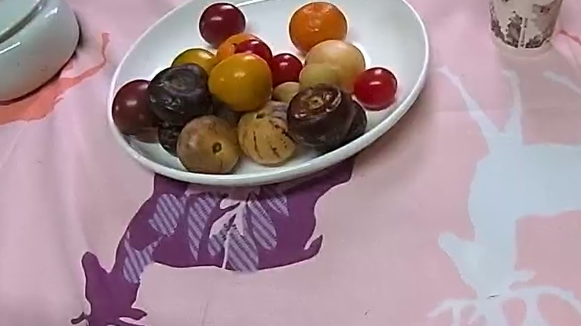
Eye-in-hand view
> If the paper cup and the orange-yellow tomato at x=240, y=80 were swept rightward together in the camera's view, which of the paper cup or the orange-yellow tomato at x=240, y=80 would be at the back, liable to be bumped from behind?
the orange-yellow tomato
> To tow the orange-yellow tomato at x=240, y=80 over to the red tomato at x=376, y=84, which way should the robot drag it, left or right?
right
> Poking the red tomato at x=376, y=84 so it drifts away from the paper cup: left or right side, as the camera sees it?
right
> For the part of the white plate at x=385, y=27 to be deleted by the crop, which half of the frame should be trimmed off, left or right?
right
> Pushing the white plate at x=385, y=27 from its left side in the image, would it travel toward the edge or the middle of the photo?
the edge
